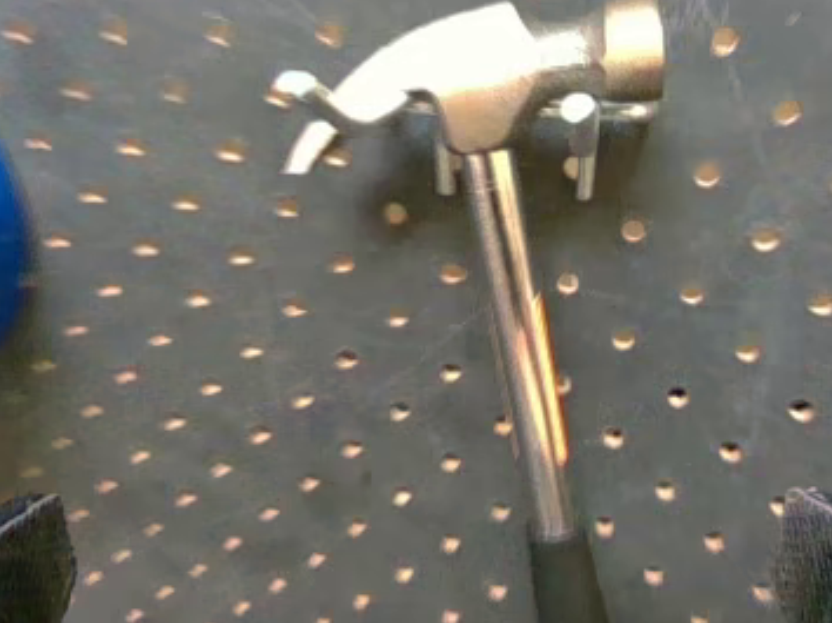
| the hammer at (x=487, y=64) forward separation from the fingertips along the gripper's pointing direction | 64 mm |
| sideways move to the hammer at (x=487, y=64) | 10 mm right |
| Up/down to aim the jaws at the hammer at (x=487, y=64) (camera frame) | up |
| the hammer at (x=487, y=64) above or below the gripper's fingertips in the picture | above |
